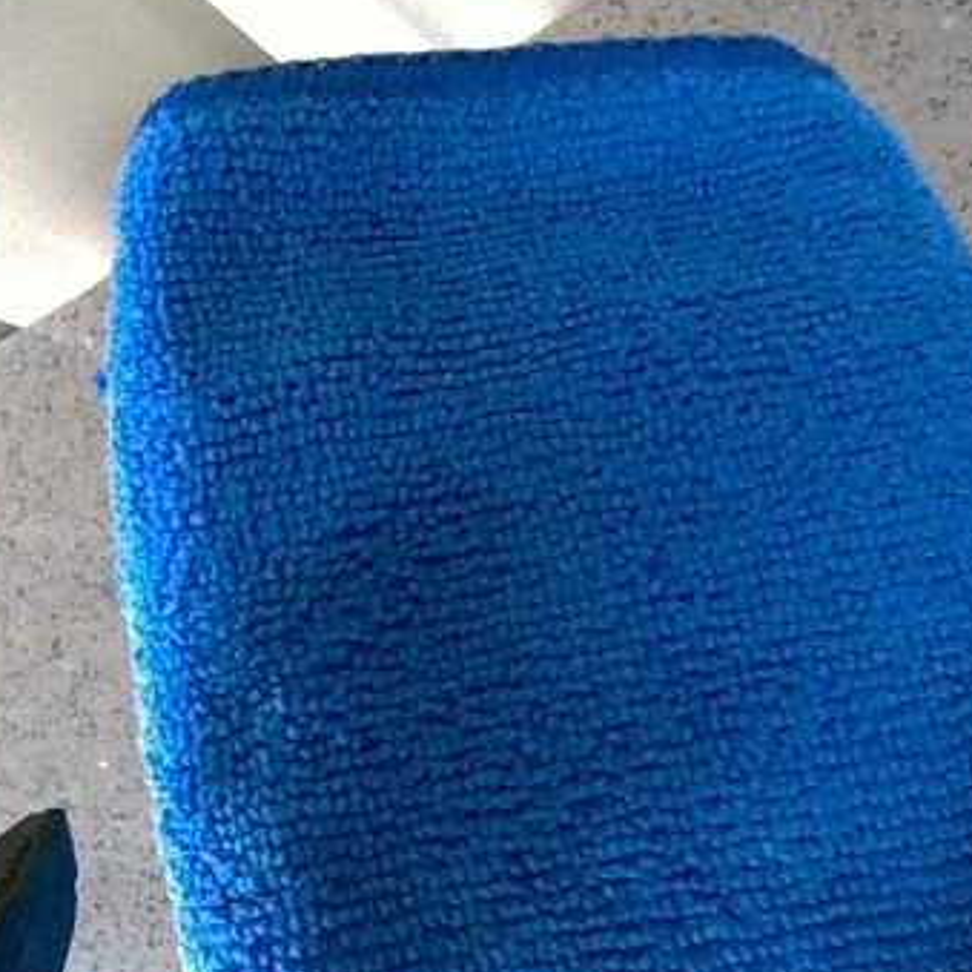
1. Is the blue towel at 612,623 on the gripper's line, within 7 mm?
No
